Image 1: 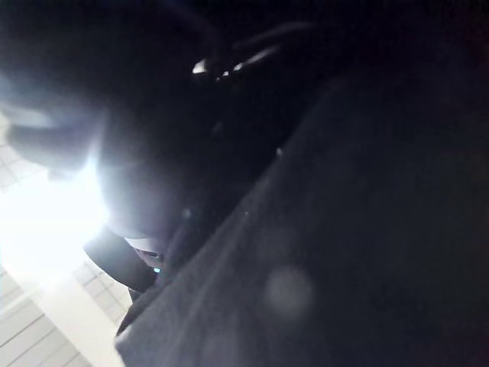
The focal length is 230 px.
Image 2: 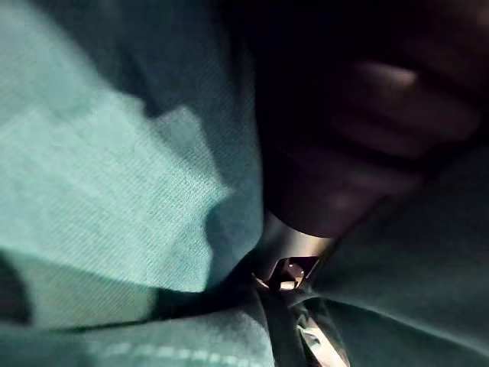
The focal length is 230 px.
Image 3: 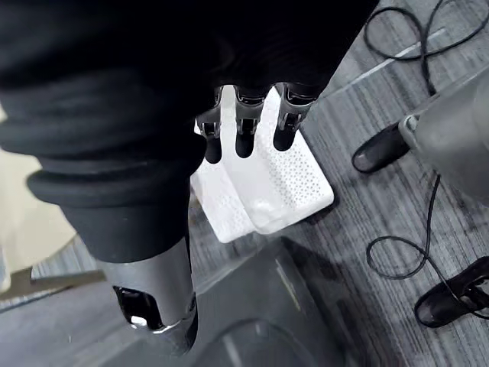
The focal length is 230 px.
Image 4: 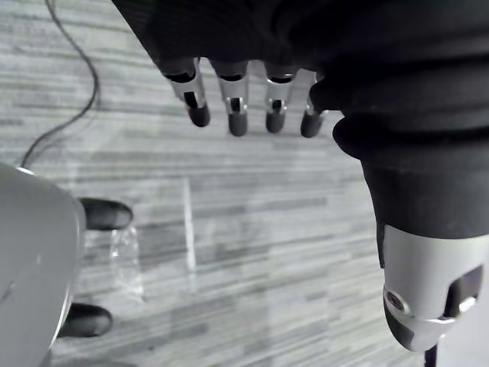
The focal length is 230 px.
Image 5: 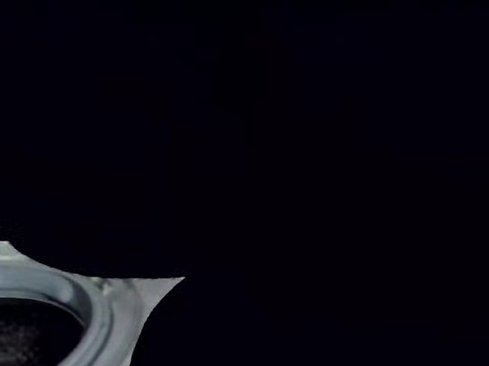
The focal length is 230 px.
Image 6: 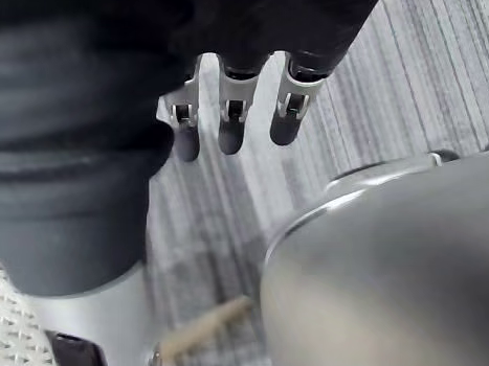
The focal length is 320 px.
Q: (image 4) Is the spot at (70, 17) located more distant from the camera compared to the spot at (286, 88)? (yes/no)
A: yes
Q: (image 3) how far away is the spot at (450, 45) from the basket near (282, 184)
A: approximately 17.7 in
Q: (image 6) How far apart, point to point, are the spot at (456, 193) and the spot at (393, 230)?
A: approximately 1.2 in
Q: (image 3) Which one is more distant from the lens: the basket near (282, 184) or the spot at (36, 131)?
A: the basket near (282, 184)
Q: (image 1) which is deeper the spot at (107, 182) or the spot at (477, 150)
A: the spot at (107, 182)
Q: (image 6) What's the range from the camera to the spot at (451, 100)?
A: approximately 20.8 in
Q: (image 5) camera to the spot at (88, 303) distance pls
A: approximately 14.5 in
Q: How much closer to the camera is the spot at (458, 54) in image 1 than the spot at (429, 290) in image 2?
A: 1.3 in
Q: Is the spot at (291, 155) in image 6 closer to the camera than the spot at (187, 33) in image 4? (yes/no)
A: no
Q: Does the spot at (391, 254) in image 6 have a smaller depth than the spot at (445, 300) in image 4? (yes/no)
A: no
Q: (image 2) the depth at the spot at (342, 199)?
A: approximately 3.2 in
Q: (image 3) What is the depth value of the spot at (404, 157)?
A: approximately 20.0 in
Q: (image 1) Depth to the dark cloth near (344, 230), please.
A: approximately 1.5 in
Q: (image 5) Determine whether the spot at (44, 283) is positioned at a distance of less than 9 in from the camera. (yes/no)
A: no
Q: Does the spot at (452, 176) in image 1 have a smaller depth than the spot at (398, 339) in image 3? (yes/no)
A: yes
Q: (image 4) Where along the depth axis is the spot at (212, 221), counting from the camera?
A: approximately 24.4 in
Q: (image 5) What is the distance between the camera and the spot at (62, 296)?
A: approximately 15.5 in
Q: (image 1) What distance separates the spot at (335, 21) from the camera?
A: approximately 1.8 in
